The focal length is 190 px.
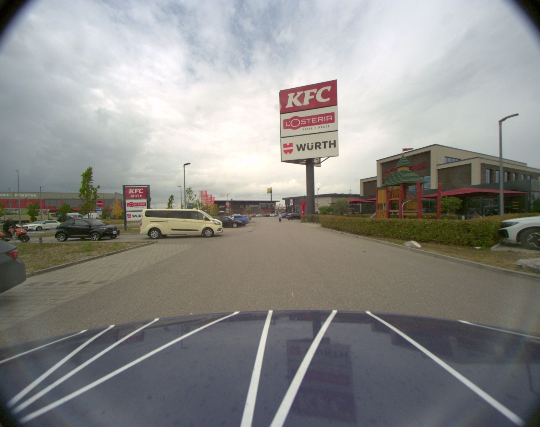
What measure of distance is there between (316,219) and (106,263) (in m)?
22.9

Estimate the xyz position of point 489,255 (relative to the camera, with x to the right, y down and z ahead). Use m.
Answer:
(7.63, 1.37, 6.61)

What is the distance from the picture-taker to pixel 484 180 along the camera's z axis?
2079 centimetres

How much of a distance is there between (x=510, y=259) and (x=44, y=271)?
14378mm

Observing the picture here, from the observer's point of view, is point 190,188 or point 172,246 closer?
point 172,246

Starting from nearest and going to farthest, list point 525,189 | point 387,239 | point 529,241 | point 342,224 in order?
point 529,241, point 387,239, point 342,224, point 525,189

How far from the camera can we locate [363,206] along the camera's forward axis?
95.0ft

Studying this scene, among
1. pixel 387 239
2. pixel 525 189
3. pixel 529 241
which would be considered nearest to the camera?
pixel 529 241

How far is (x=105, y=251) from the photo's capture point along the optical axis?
909 centimetres

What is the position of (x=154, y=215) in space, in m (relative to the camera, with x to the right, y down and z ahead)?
(-8.35, 0.02, 13.54)

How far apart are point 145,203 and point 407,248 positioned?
20366mm

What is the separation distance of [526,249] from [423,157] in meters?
23.4

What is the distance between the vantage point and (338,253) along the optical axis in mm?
7528

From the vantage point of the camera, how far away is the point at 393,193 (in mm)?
14469

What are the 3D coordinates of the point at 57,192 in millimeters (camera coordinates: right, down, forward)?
(-86944, -9277, 77248)

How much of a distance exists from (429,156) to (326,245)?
988 inches

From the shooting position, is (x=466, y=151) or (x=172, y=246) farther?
(x=466, y=151)

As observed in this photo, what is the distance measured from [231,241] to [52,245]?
32.0ft

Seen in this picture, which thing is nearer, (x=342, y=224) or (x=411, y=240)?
(x=411, y=240)

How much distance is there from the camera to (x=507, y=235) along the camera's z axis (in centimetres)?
689

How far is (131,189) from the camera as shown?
17896 mm

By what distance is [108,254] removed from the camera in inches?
329

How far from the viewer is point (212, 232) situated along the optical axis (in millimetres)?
13073
